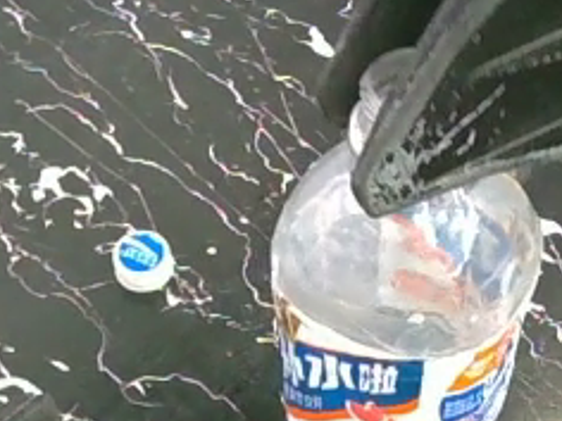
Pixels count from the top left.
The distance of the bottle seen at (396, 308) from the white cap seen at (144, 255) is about eleven inches.
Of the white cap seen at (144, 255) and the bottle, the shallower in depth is the bottle.
